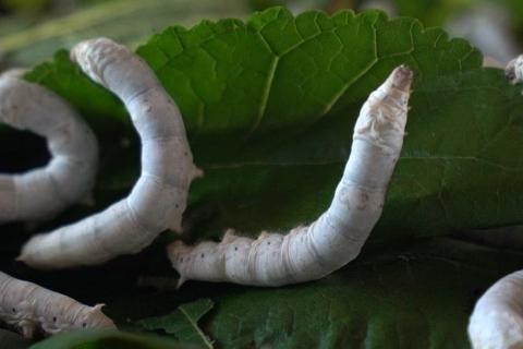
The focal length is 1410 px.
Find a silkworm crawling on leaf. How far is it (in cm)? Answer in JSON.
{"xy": [333, 224], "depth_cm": 27.2}
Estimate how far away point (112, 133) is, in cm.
33.5
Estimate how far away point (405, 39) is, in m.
0.293
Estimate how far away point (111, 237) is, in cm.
30.0
